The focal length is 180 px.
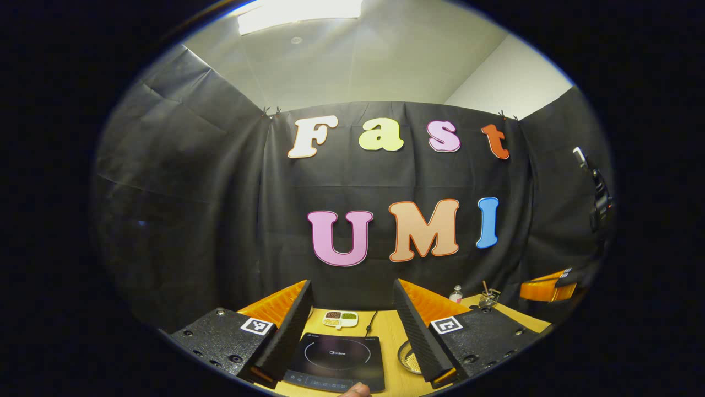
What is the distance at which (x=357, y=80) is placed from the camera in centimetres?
170.3

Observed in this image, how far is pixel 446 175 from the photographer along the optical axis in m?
0.749

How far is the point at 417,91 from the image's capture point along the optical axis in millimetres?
1823

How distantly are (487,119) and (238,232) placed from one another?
5.336 feet

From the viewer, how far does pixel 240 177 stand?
0.737 meters

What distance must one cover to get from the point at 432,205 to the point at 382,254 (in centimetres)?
33.0

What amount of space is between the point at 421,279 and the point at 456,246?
24.3 centimetres

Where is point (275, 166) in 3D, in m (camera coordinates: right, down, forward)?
(-0.417, -0.210, 0.866)

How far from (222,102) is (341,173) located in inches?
31.30

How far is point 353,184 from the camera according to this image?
0.790 meters

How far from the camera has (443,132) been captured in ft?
2.588

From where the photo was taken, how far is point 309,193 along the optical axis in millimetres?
809

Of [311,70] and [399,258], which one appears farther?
[311,70]

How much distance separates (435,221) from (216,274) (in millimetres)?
999

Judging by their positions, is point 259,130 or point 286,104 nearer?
point 259,130

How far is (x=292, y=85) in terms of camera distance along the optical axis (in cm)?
168.6

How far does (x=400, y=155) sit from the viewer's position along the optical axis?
0.787m

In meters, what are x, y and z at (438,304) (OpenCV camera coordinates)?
(0.059, 0.081, 0.091)

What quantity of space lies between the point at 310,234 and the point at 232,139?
2.200 feet

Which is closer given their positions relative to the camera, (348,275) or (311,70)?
(348,275)

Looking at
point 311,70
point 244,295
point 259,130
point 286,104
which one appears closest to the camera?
point 244,295

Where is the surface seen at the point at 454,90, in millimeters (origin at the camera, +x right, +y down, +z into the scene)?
(1380, -1704, 1627)

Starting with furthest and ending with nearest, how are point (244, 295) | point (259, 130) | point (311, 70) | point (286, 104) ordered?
point (286, 104), point (311, 70), point (259, 130), point (244, 295)
